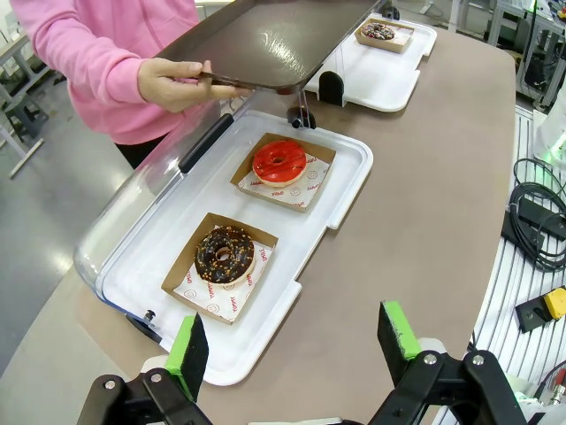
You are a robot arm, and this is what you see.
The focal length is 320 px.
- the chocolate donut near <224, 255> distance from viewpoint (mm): 459
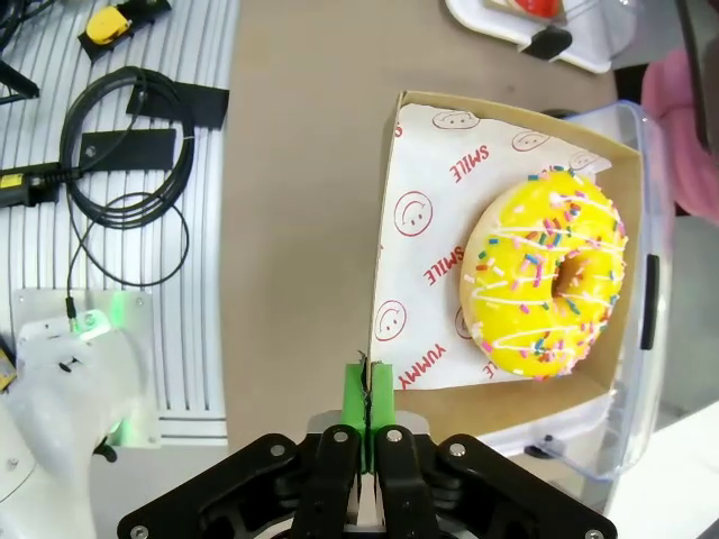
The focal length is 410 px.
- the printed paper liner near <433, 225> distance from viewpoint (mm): 182
